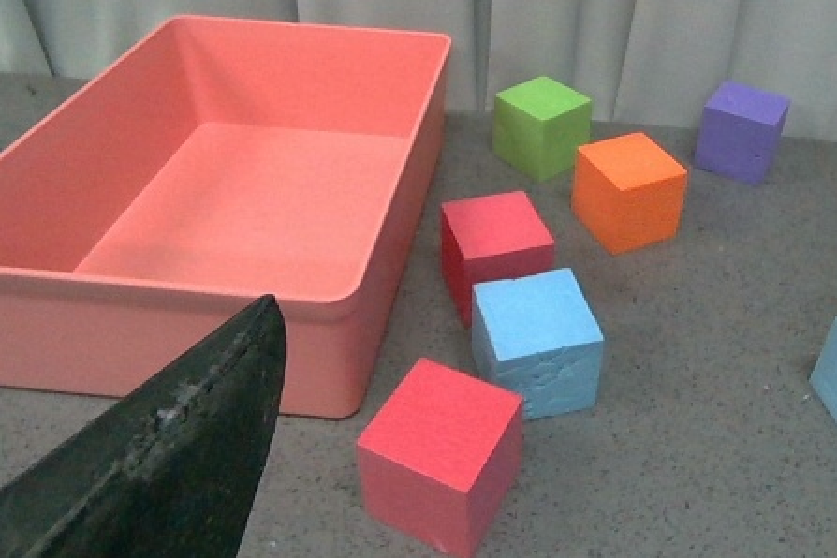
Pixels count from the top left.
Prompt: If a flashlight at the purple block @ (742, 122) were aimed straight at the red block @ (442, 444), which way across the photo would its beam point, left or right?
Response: left

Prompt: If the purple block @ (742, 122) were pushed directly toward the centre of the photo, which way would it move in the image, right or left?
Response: left

